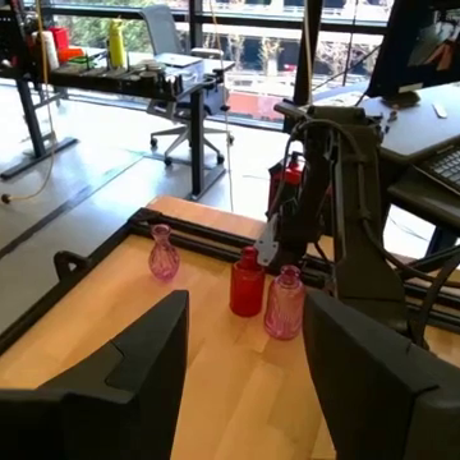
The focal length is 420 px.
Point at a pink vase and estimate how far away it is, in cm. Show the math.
Pixel: (164, 261)
Edges: (164, 225), (164, 280)
Size in pixels = 280 − 225 = 55 px
Physical size ≈ 11.0 cm
Depth = focal length × physical size ÷ size in pixels = 420 × 11.0 ÷ 55 = 84.0 cm
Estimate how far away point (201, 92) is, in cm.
234.3
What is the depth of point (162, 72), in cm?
218.0
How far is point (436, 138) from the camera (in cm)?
100.1
